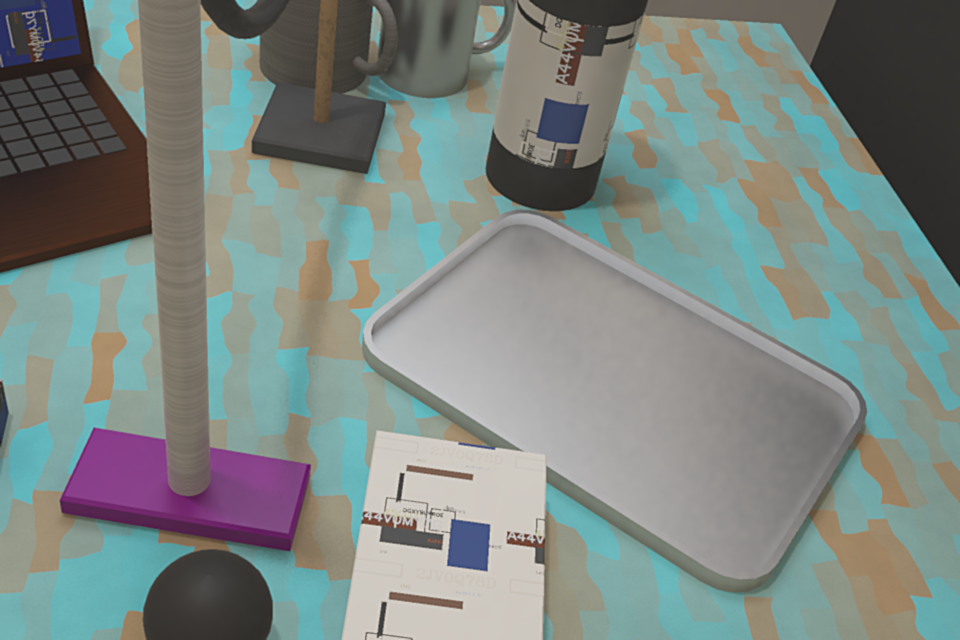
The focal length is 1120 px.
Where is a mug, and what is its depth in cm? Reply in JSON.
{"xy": [299, 44], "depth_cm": 87.2}
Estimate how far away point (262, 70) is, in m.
0.914
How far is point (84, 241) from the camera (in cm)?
72.4
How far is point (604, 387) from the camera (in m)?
0.709
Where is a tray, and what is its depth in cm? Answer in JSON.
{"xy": [623, 392], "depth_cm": 70.8}
